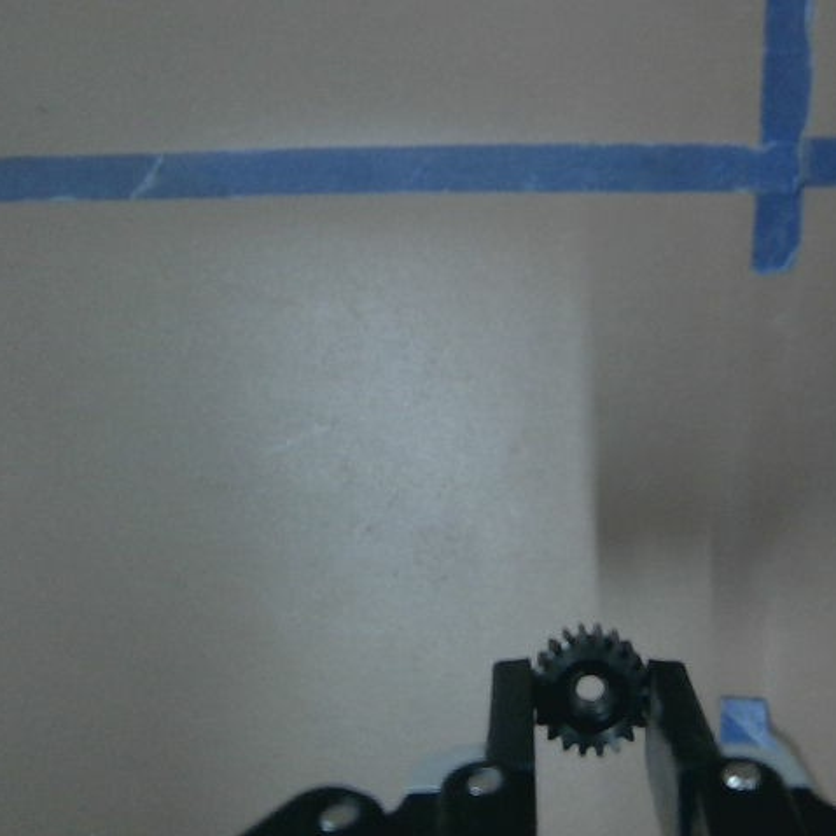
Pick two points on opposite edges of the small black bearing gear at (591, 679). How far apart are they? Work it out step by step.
True size ≈ 2.2 cm
Opposite edges: (591, 630), (591, 747)
Apparent size = 747 − 630 = 117 px
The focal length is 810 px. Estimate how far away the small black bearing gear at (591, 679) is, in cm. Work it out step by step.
Depth = focal length × true size / apparent size = 810 × 2.2 / 117 = 15.2 cm
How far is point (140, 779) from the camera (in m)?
0.22
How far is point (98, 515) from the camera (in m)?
0.20
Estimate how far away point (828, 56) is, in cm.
16.4
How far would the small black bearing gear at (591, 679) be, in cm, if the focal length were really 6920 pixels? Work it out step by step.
Depth = focal length × true size / apparent size = 6920 × 2.2 / 117 = 130.1 cm
